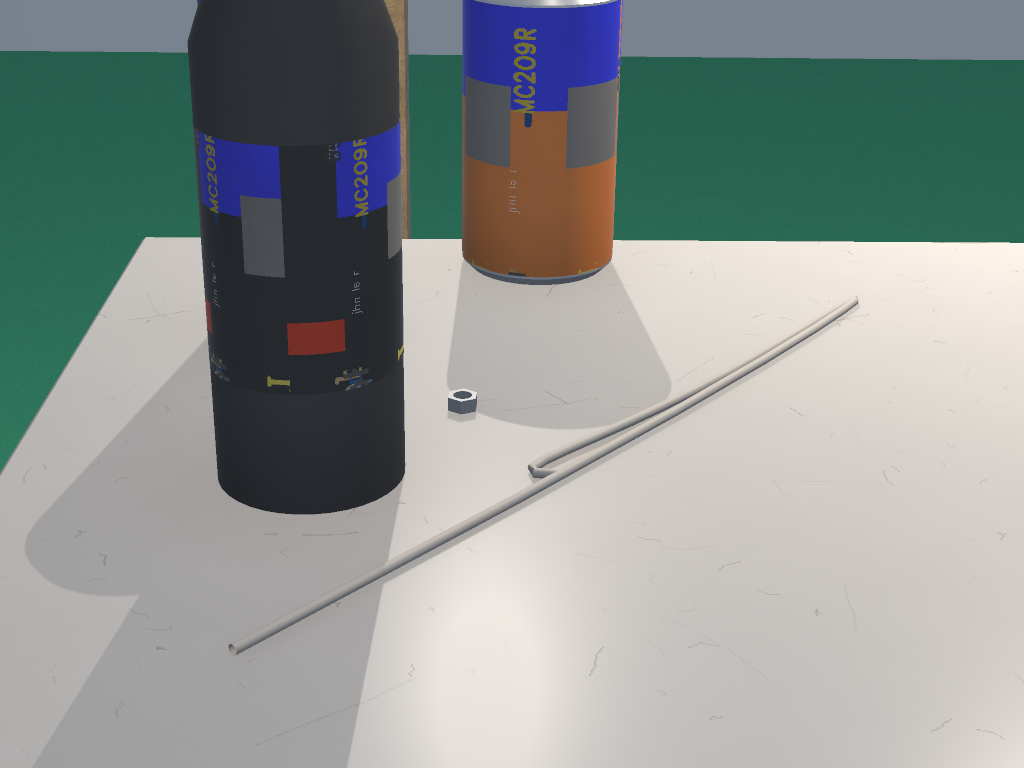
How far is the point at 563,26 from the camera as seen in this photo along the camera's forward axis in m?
0.618

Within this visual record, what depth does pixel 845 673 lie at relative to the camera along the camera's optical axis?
40.3 cm

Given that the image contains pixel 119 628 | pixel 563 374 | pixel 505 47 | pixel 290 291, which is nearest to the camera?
pixel 119 628

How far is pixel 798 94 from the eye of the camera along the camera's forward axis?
14.510ft

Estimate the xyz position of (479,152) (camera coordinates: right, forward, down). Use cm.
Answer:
(-1.3, 65.0, -9.6)

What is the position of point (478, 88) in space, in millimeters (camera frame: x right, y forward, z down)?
(-14, 639, -121)

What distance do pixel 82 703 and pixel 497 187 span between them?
0.323m

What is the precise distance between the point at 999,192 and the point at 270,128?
3372 millimetres

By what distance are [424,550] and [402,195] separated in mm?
1588

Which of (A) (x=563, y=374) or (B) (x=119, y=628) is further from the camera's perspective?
(A) (x=563, y=374)

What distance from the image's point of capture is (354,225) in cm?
44.6

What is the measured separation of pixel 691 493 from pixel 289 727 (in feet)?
0.545

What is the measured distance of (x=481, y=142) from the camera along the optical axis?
64.7cm

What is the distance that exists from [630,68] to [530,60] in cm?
417.4

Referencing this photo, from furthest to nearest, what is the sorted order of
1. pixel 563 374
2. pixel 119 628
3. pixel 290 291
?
pixel 563 374, pixel 290 291, pixel 119 628

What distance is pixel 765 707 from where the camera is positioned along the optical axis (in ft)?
1.277

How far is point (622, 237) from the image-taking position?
10.615 ft

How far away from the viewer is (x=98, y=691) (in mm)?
392

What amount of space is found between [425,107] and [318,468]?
383.7cm

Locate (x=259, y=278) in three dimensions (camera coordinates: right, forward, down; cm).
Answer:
(-7.2, 44.8, -3.0)

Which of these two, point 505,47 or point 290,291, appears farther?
point 505,47

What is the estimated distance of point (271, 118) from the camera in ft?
1.403

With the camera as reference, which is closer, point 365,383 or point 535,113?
point 365,383
